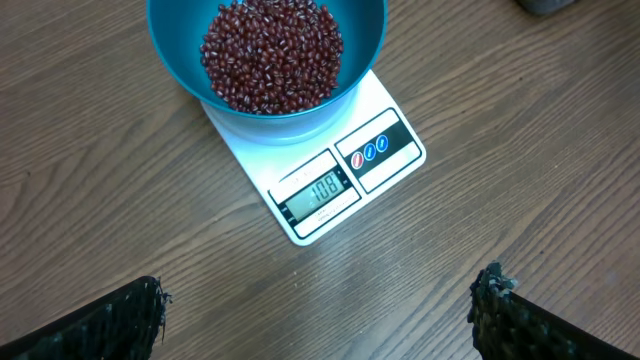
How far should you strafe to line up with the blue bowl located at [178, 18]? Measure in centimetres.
10.9 cm to the left, more or less.

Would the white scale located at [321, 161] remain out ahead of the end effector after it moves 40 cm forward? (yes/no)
no

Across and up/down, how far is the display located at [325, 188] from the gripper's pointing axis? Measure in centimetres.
Shift 0.4 cm to the right and 6.4 cm down.

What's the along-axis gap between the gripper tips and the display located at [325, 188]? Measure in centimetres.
Looks like 19.1 cm.

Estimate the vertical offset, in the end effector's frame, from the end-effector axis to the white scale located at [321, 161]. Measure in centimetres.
It's 4.1 cm down in the gripper's frame.

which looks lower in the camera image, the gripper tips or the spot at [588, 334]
In the camera image, the spot at [588, 334] appears lower than the gripper tips.

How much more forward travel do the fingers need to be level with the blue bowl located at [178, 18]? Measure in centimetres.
About 20.4 cm.

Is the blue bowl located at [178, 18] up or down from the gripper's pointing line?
It's up in the gripper's frame.

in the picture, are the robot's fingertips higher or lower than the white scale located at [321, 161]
The robot's fingertips are lower in the picture.

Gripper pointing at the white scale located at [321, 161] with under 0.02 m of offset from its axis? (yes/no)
no

